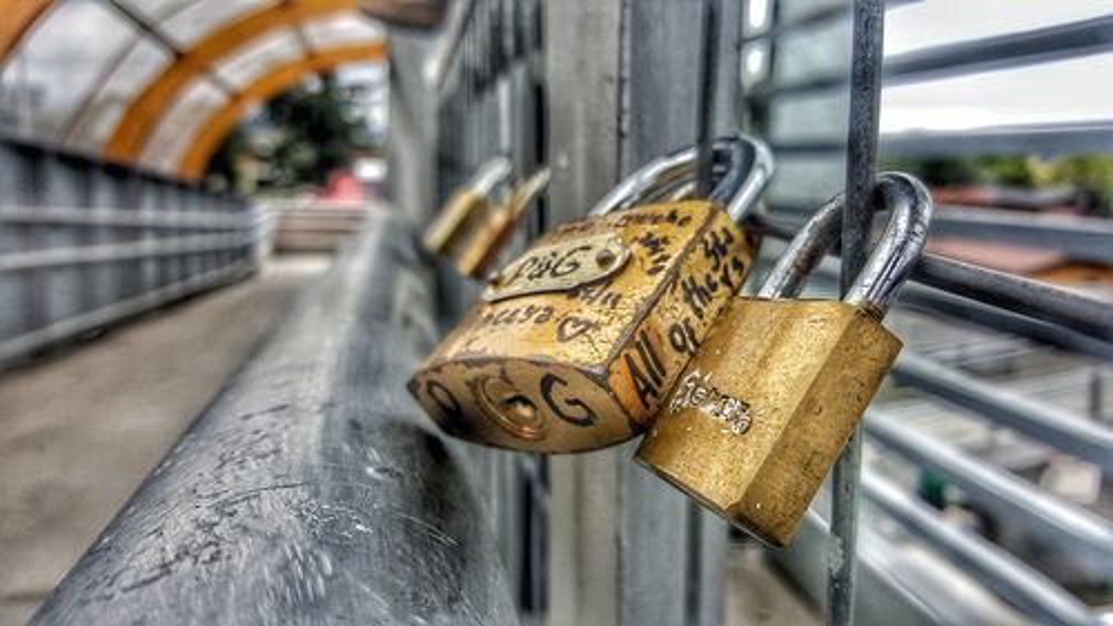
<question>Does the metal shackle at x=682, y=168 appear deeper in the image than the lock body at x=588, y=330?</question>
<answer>Yes</answer>
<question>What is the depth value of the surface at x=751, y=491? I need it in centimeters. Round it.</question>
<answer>Depth: 20cm.</answer>
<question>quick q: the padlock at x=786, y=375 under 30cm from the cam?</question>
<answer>Yes</answer>
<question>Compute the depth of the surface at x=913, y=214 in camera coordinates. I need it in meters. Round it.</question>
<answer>That's 0.21m.</answer>
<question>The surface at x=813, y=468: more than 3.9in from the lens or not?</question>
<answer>Yes</answer>
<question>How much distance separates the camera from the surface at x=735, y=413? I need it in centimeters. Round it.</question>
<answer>21cm, roughly.</answer>
